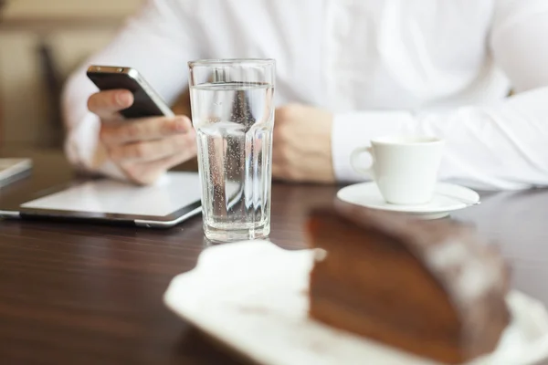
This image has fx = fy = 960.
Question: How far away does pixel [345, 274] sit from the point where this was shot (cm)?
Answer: The depth is 61.2 cm.

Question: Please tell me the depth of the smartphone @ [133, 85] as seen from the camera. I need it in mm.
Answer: That's 968 mm.

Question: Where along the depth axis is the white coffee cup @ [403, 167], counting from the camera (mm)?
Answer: Roughly 893 mm from the viewpoint.

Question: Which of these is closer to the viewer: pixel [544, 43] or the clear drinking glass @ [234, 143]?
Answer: The clear drinking glass @ [234, 143].

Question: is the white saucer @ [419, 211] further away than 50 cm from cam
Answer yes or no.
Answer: yes

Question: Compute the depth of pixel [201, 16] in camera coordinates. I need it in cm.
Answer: That's 134.7 cm.

